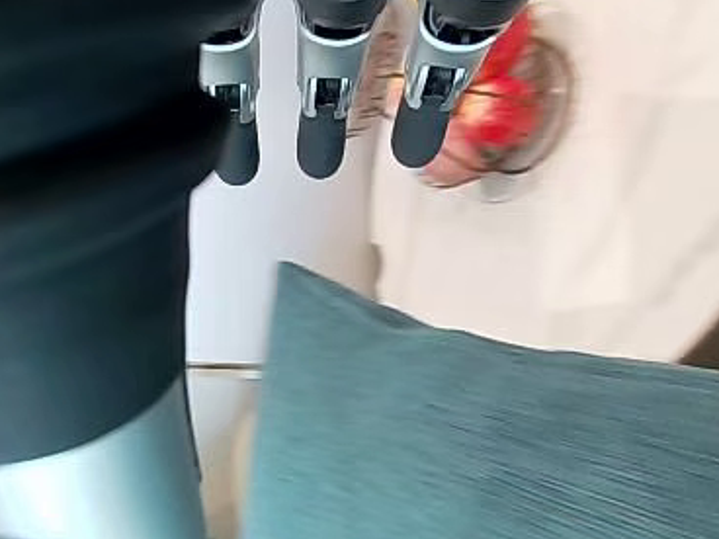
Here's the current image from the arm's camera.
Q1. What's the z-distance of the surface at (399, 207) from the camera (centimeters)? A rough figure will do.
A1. Close to 80 centimeters.

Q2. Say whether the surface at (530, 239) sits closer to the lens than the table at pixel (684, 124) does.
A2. No.

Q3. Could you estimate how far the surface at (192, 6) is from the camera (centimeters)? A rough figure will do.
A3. The surface at (192, 6) sits about 5 centimeters away.

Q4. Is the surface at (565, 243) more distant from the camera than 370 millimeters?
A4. Yes.

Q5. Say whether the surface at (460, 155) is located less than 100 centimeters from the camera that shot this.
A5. Yes.

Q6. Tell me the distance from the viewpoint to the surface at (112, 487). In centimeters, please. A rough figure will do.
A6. The surface at (112, 487) sits about 7 centimeters away.

